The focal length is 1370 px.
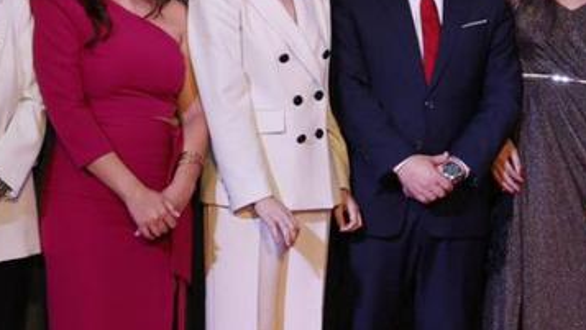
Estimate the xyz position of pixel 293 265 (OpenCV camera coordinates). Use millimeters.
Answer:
(0, 275, 3766)

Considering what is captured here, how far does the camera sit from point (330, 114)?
3886mm

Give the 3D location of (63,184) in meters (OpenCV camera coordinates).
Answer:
(-0.60, 0.05, 3.58)

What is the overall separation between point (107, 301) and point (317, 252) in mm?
611

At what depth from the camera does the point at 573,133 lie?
4.03m

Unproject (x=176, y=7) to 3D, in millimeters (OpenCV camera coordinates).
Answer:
(-316, -426, 3721)

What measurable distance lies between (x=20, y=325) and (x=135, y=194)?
0.53 meters

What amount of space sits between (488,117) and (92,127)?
114 cm

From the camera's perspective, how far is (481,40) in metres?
3.96

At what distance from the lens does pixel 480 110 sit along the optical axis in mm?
3937

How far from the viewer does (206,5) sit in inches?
144

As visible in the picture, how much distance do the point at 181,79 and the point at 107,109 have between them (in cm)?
22

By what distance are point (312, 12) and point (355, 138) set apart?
1.22 feet

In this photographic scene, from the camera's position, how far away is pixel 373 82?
12.9 feet

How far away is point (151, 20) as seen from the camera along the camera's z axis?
3.64m

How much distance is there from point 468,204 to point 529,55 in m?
0.48

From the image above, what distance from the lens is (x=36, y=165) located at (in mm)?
4099

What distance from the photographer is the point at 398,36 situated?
12.8 feet
